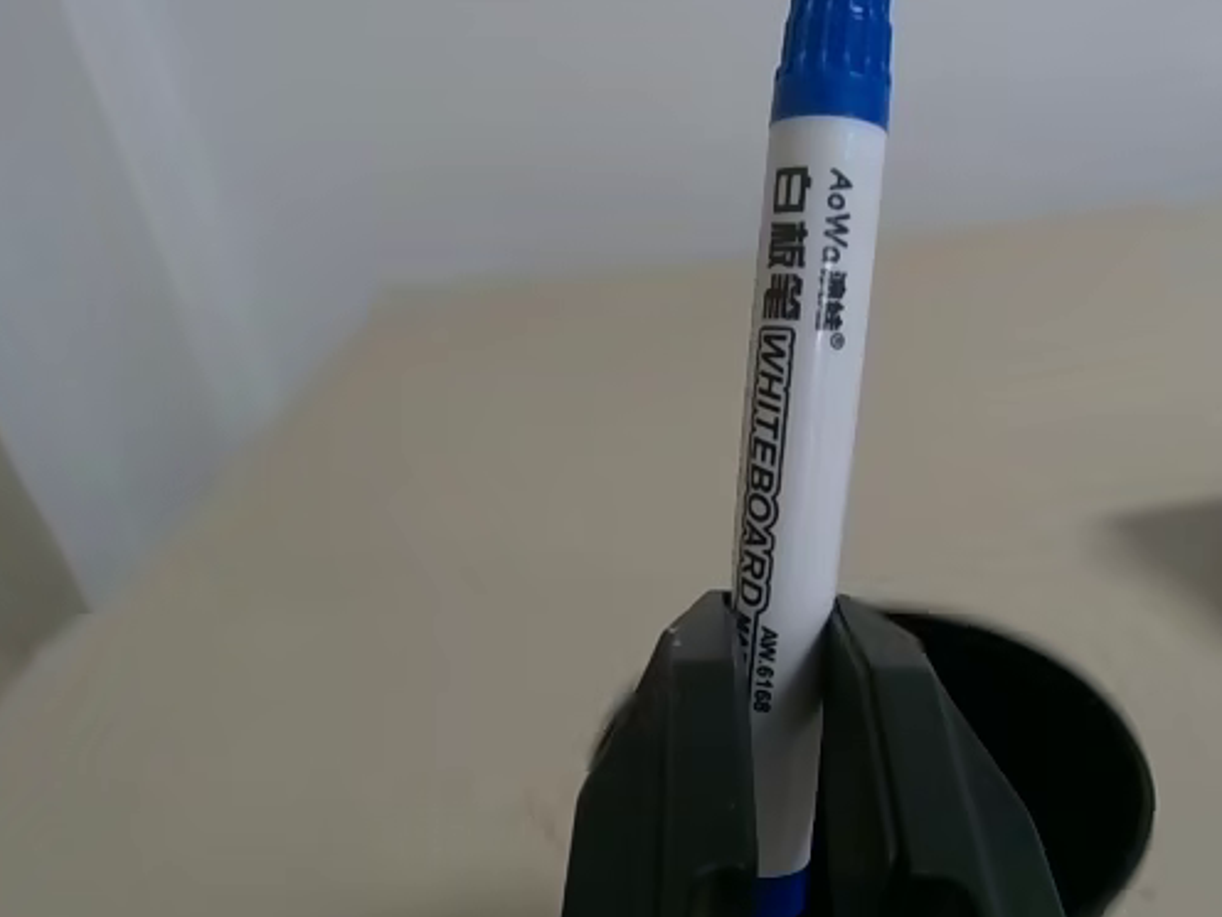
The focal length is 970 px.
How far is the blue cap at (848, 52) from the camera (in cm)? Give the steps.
Real size ≈ 1.2 cm
Edge pixels: (783, 48), (889, 55)
Size in the image = √((889 - 783)² + (55 - 48)²) = 106 px
Depth = focal length · real size / size in the image = 970 · 1.2 / 106 = 11.0 cm
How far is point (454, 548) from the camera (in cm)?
48.5
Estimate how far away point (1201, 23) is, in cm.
89.3
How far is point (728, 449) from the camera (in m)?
0.544
